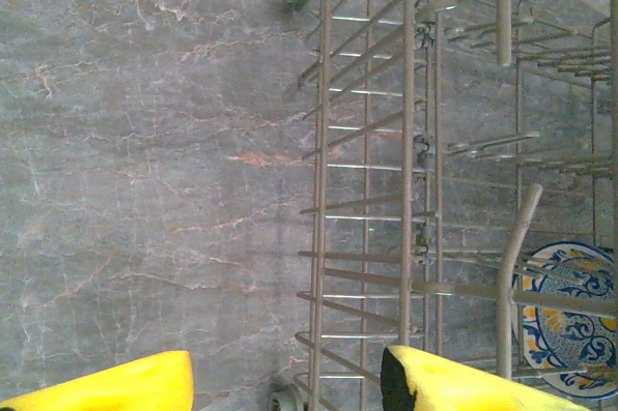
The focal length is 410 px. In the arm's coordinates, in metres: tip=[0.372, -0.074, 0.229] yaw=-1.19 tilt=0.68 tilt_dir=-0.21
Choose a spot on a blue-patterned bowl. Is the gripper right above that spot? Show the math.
Blue-patterned bowl: pixel (566, 322)
Spot straight below the gripper: (165, 295)
Error right in the picture ≈ 0.335 m
Error up in the picture ≈ -0.034 m
Picture right, in the arm's axes = (cos(yaw), sin(yaw)) = (cos(-1.19), sin(-1.19)) = (0.372, -0.928)
Picture up, in the arm's axes = (-sin(yaw), cos(yaw)) = (0.928, 0.372)
Move = error right × picture right + error up × picture up = 0.335 × (0.372, -0.928) + (-0.034) × (0.928, 0.372) = (0.093, -0.324) m
Target = tip + move = (0.372, -0.074) + (0.093, -0.324) = (0.465, -0.398) m
Distance to move = √(0.093² + (-0.324)²) = 0.337 m
Lined up (within 0.02 m)? 0.337 ≥ 0.02, so no
